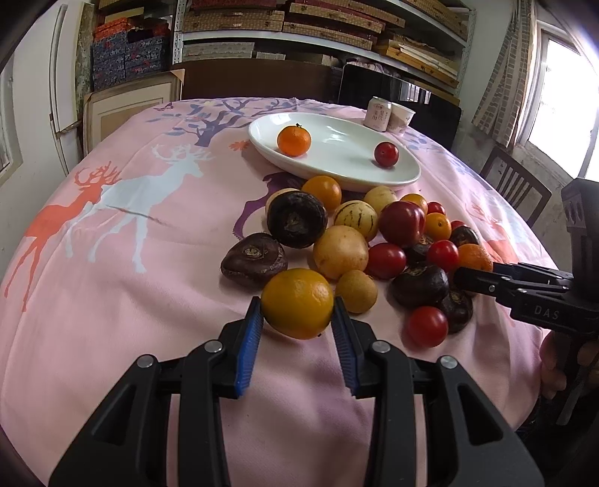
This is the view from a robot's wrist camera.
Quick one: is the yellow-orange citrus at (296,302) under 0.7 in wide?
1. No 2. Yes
1.
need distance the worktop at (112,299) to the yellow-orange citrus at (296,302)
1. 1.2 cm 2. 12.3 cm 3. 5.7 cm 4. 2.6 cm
2.
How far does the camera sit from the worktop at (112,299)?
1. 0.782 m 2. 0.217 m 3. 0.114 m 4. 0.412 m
3.
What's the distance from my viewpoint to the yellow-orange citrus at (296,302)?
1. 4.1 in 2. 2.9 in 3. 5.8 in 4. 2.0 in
1.
